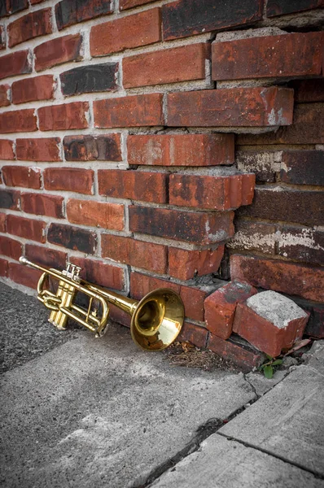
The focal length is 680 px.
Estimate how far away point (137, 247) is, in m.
1.278
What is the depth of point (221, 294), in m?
1.194
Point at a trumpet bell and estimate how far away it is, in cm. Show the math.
Location: (157, 320)
Edge pixels: (142, 348), (172, 291)
Size in pixels = √((172 - 142)² + (348 - 291)²) = 64 px
Physical size ≈ 11.7 cm
Distance from the camera = focal length × physical size / size in pixels = 680 × 11.7 / 64 = 124.3 cm
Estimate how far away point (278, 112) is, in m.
1.104
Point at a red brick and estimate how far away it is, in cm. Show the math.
Location: (231, 107)
Edge pixels: (168, 109), (291, 106)
Size in pixels = √((291 - 168)² + (109 - 106)²) = 123 px
Physical size ≈ 20.2 cm
Distance from the camera = focal length × physical size / size in pixels = 680 × 20.2 / 123 = 111.7 cm
